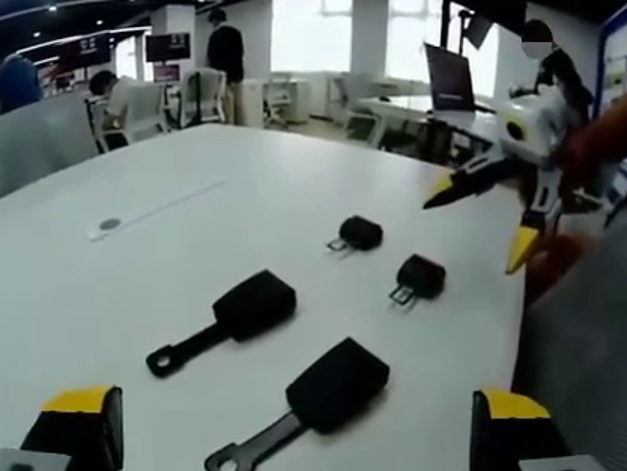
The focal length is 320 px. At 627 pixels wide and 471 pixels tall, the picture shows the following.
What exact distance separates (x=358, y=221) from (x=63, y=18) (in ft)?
21.945

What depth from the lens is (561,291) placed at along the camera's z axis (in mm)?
284

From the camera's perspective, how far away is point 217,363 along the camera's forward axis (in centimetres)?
25.8

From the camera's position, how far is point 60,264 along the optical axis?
0.356 m

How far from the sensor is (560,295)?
28.4cm

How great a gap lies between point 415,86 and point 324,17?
202.9 cm

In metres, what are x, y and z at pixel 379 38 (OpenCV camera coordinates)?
(1.043, -2.957, 4.069)

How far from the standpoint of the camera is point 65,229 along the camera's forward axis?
0.441 m

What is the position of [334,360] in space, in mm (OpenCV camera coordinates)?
(17, 98, 236)

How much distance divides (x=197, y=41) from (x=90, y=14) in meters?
2.352

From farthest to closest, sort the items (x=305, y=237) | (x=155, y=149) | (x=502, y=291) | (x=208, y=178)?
1. (x=155, y=149)
2. (x=208, y=178)
3. (x=305, y=237)
4. (x=502, y=291)

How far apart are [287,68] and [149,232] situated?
5594 mm

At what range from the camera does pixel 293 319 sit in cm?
31.2

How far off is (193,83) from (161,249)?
2.768 m

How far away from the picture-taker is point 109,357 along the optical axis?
24.3cm

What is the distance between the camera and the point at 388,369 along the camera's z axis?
23.5 cm

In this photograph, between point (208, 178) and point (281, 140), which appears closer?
point (208, 178)

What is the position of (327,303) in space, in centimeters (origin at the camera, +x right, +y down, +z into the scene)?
(1.5, 7.2, 33.4)

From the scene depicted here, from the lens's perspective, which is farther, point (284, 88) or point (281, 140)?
point (284, 88)

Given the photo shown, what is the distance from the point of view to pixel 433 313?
12.69 inches

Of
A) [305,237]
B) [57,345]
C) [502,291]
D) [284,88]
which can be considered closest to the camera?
[57,345]

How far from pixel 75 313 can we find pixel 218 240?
22.1 cm

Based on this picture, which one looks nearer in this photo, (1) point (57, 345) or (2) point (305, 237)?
(1) point (57, 345)
